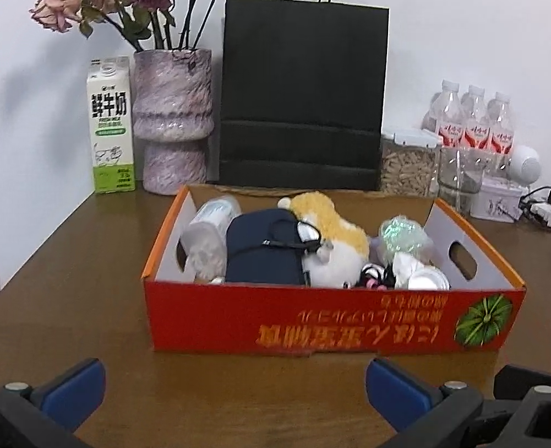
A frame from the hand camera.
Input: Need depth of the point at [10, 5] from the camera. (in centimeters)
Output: 60.8 cm.
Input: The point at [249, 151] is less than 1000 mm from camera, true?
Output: Yes.
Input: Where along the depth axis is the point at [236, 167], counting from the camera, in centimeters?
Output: 64.9 cm.
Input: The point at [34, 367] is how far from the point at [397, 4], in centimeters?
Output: 76.5 cm.
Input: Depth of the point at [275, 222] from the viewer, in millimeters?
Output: 395 mm.
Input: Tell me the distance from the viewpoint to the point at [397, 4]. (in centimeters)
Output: 65.1 cm.
